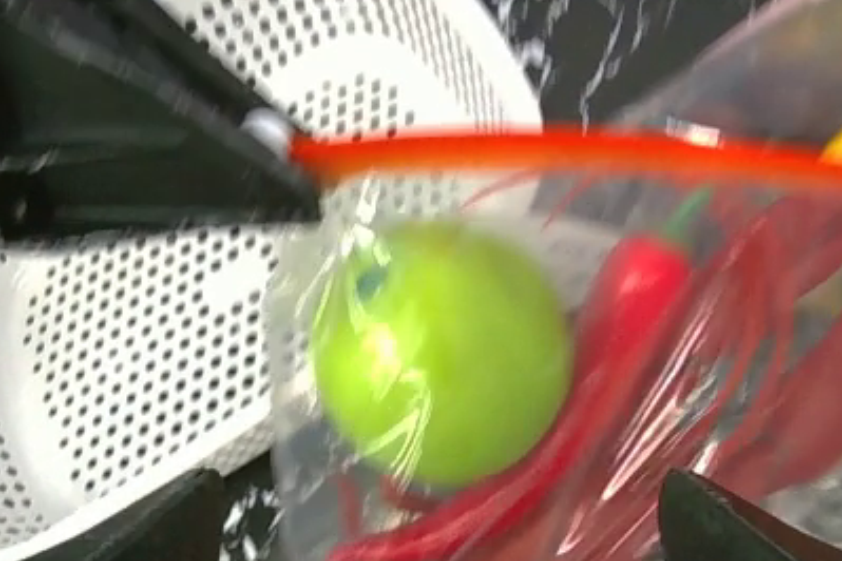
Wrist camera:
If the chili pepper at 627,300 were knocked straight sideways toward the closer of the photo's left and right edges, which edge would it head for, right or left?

right

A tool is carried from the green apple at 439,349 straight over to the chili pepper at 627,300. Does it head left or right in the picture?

right

